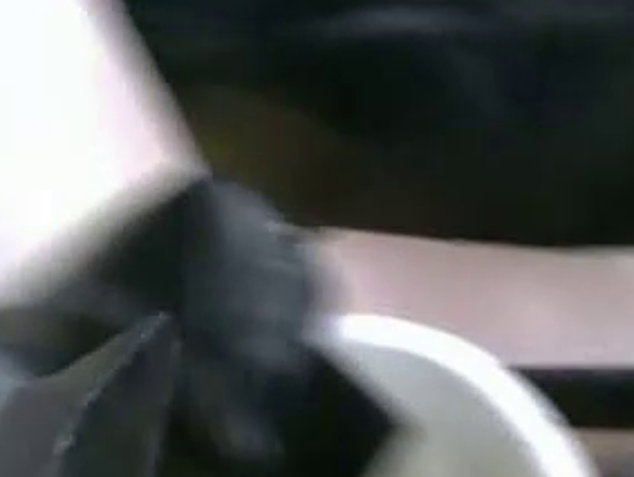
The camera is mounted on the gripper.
So is the surface at column 426, row 32 further from the camera than 50 cm, would you say? Return a boolean. -> false
Is the surface at column 375, row 370 in front of the surface at column 256, row 137, as seen from the camera? Return a boolean. -> true
Give me the depth of the surface at column 574, row 88. -> 33.3 cm
I need the actual distance from the surface at column 632, row 144 to the surface at column 523, row 27, not the on-screen one. -> 6.5 cm
Checking: how far is the surface at column 500, row 27 from my camera right now? -> 33.8 cm
How much distance separates the camera from the surface at column 632, row 144? -> 33.2 cm
Checking: how far is the surface at column 523, row 27 from my camera right now? -> 33.2 cm
Between the surface at column 375, row 370 and the surface at column 256, row 137, how far is it? -> 20.6 cm
